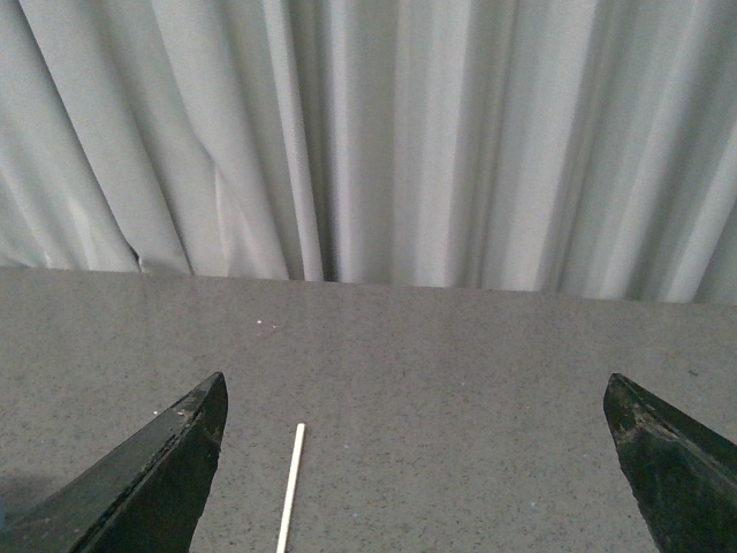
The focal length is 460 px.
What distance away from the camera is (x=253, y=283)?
2.280 ft

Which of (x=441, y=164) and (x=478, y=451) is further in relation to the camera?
(x=441, y=164)

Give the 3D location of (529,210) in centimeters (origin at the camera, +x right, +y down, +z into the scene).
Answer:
(22.2, -9.9, 63.5)

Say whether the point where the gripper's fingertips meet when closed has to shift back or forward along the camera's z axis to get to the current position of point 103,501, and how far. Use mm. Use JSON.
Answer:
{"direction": "back", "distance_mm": 37}

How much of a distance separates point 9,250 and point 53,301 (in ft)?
0.550

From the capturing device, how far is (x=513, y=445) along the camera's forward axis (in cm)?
43.8

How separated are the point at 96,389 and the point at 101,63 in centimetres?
38.3

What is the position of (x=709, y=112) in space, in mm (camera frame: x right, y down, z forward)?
(421, -209, 560)

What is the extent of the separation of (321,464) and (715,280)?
0.626 meters

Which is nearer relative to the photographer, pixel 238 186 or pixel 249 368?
pixel 249 368

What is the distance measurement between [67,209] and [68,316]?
0.605 feet

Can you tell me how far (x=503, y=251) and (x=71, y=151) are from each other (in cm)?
62.4

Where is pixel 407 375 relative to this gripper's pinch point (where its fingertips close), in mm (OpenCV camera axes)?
(35, 84, 423)

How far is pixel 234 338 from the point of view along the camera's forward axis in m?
0.582

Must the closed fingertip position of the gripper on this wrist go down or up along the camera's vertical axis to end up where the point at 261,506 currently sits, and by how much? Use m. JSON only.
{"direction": "down", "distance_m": 0.167}

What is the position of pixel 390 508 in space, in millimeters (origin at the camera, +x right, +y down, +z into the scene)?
(18, 190, 382)

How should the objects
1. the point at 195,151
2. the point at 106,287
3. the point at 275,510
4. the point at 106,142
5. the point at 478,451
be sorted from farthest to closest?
the point at 106,287
the point at 195,151
the point at 106,142
the point at 478,451
the point at 275,510

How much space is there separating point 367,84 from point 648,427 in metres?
0.568

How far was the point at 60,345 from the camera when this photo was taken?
0.571 metres

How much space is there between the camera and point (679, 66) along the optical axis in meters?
0.509

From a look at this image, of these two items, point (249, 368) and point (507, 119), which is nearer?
point (249, 368)

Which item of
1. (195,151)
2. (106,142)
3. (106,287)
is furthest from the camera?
(106,287)

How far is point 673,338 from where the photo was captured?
580 mm

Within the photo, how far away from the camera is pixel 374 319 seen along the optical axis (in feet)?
2.021

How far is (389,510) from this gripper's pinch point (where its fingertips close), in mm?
327

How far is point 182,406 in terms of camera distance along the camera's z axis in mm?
85

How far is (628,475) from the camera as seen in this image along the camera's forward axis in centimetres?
9.1
